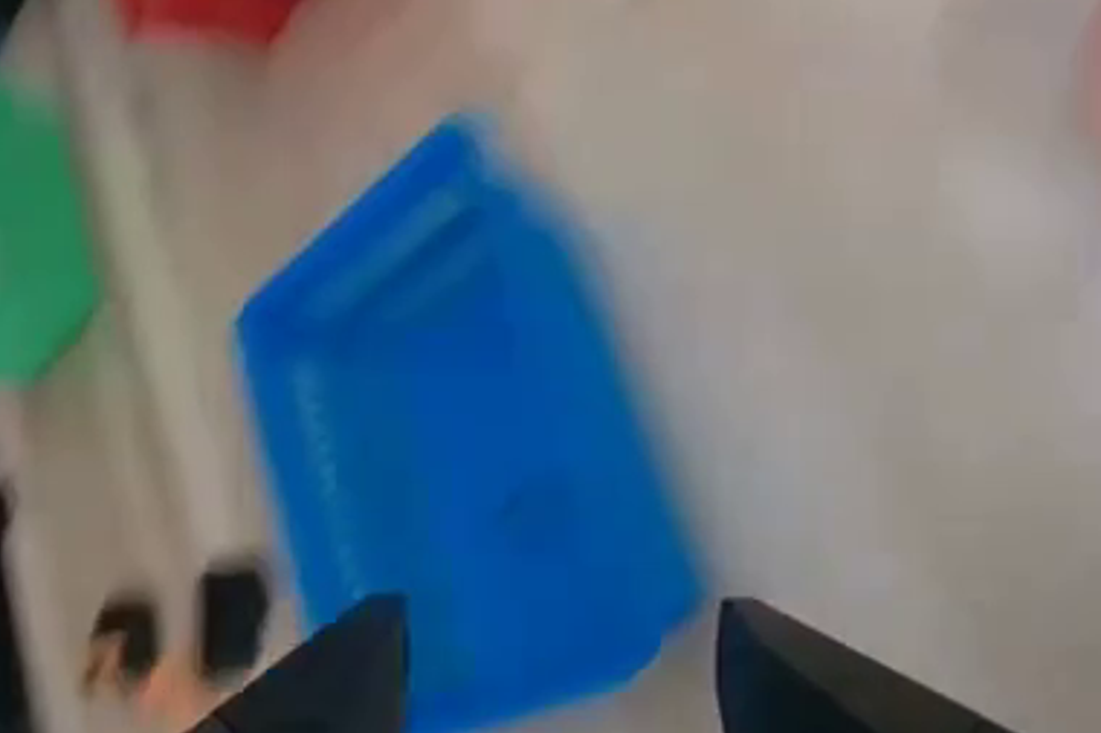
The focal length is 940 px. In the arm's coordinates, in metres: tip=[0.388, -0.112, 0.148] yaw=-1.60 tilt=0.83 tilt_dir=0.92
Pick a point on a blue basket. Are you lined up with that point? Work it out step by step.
Blue basket: at (470, 496)
Going straight down, the gripper lands at: (950, 600)
Gap right in the picture ~ -0.147 m
Gap up in the picture ~ 0.031 m
Picture right, in the arm's axes = (cos(yaw), sin(yaw)) = (cos(-1.60), sin(-1.60)) = (-0.029, -1.000)
Picture up, in the arm's axes = (-sin(yaw), cos(yaw)) = (1.000, -0.029)
Move = gap right * picture right + gap up * picture up = -0.147 * (-0.029, -1.000) + 0.031 * (1.000, -0.029) = (0.035, 0.146) m
New position = tip + move = (0.388, -0.112) + (0.035, 0.146) = (0.423, 0.034) m
Length of the move = sqrt(0.035**2 + 0.146**2) = 0.150 m
Lined up (within 0.02 m)? 0.150 >= 0.02, so no
